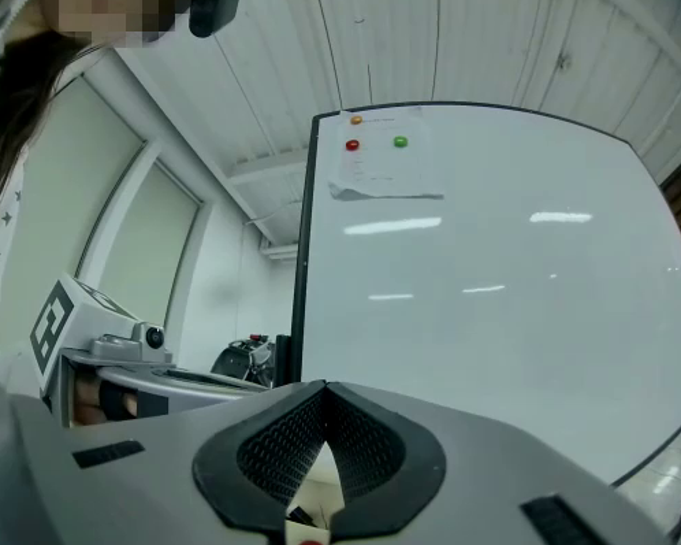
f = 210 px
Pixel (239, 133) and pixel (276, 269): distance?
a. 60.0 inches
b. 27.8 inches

a.

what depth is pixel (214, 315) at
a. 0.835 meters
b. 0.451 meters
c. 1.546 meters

c.

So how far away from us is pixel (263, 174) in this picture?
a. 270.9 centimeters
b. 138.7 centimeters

b.

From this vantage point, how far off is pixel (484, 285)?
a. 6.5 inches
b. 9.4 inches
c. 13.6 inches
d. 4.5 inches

b.

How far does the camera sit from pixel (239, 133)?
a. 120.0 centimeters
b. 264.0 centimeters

a.

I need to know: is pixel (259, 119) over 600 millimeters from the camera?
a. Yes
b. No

a.

